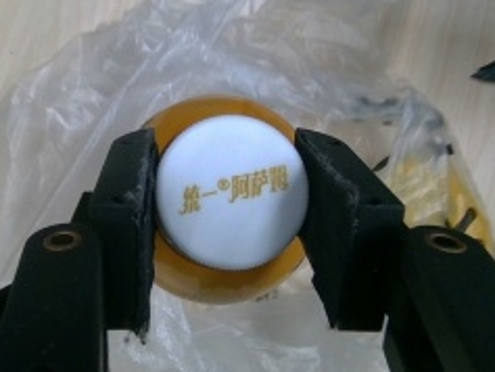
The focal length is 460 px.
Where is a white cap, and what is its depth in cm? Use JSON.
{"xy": [232, 184], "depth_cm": 8.7}
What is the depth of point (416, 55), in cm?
30.9
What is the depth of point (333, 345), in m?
0.217
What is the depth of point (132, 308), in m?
0.076
